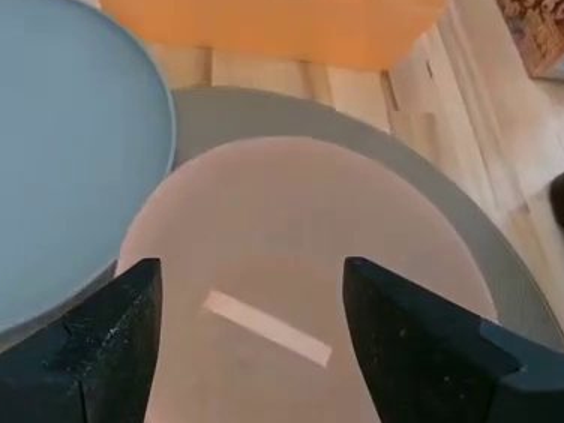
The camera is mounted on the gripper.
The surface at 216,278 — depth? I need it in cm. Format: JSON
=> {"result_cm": 27.2}
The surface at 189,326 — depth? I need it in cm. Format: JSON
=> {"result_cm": 25.4}
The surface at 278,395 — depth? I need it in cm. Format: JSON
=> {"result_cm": 25.3}
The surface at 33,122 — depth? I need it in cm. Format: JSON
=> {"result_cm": 28.2}
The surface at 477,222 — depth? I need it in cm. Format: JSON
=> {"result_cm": 34.8}
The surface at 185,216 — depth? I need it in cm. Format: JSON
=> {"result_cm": 23.9}
